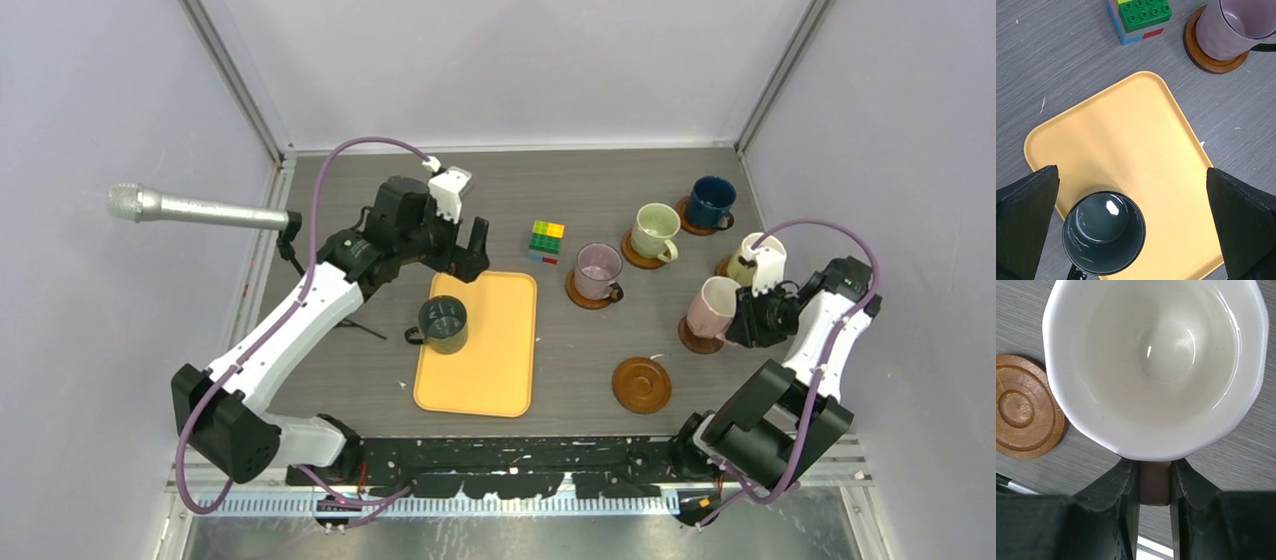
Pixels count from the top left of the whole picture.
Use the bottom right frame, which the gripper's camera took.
Input: Which is the more faraway one, pixel (1130, 423) or pixel (1021, 401)?
Output: Pixel (1021, 401).
Input: Tell me the distance from the viewpoint to pixel (1122, 305).
Output: 10.8 centimeters.
Input: If I'm looking through this camera, how far away is the pink-cream cup located at (1154, 362)?
Output: 12.4 centimeters.
Input: Which is the closer of the two, pixel (1042, 305) or pixel (1174, 379)?
Output: Pixel (1174, 379).
Input: How far into the scene is pixel (1025, 437), counting from the camera?
Output: 27.7 centimeters.
